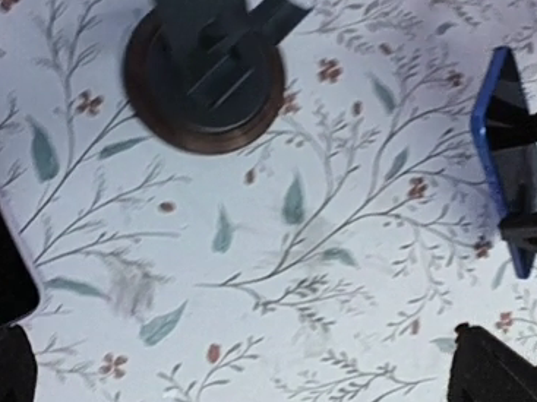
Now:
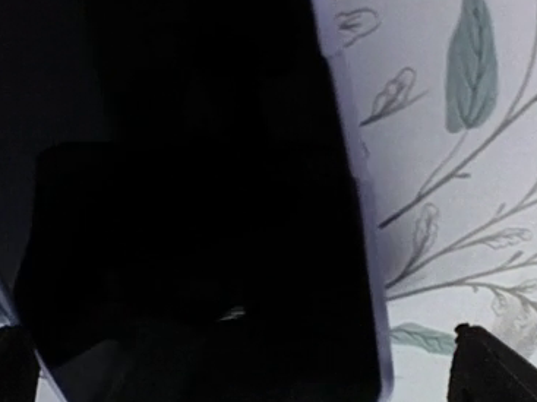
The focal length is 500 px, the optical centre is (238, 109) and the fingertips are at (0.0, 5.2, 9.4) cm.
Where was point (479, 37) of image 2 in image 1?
[45, 142]
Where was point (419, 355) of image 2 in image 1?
[75, 297]
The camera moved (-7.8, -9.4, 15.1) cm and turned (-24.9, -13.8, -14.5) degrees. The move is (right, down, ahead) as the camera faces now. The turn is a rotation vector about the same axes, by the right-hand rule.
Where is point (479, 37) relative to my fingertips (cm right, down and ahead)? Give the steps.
Match in image 1: (45, 142)
Lens distortion: too large to triangulate
Estimated depth ≈ 9.3 cm
Right of the camera ≈ 4.9 cm
Down from the camera ≈ -1.5 cm
From the fingertips = (right, down, depth) − fingertips = (4.9, -1.5, 9.3) − (0.0, 5.2, 9.4) = (4.9, -6.7, -0.1) cm
Would the fingertips close on that exact spot? no
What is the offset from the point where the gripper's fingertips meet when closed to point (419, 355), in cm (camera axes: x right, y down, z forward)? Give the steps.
Match in image 1: (75, 297)
Lens distortion: noticeable, but triangulation still works here
Corrected for the turn = (75, 297) rotated by (24.9, 13.8, 14.5) degrees = (195, 42)
Shift in y = 42 − 355 = -313 px
Pixels from centre = 42 − 109 = -67 px
Depth = (focal length × move down − pixels from centre × move ahead) / shift = (500 × (-9.4) − (-67) × 15.1) / (-313) = (-4700 − (-1011.7)) / (-313) = -3688.3 / (-313) = 11.8 cm
Right of the camera ≈ 4.9 cm
Down from the camera ≈ 6.7 cm
From the fingertips = (right, down, depth) − fingertips = (4.9, 6.7, 11.8) − (0.0, 5.2, 9.4) = (4.9, 1.5, 2.4) cm
Would the fingertips close on that exact spot? no
